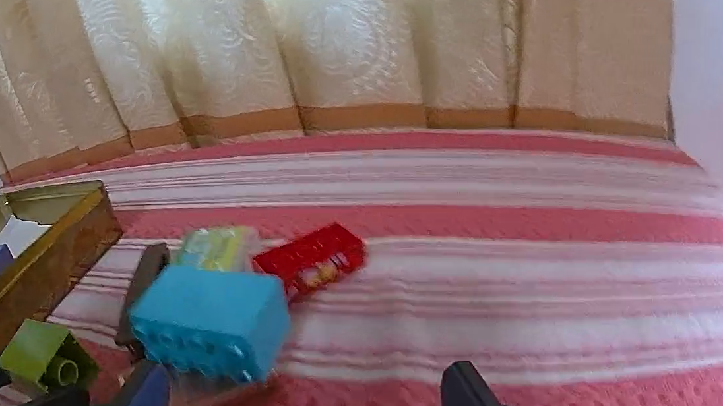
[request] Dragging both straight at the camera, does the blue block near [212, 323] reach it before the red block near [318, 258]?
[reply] yes
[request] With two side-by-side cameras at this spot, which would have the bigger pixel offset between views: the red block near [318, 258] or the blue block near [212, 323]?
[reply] the blue block
